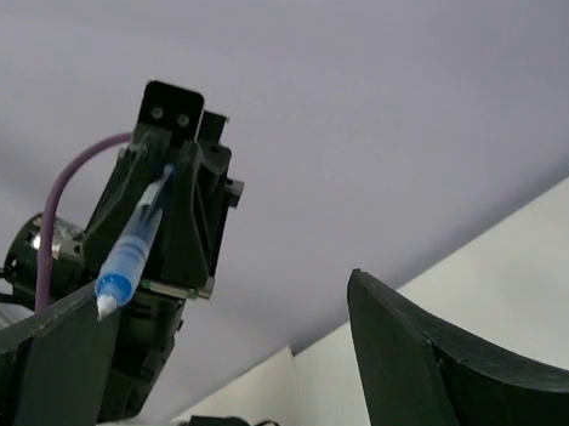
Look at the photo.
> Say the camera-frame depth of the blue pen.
5 inches.
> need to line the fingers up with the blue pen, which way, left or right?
Left.
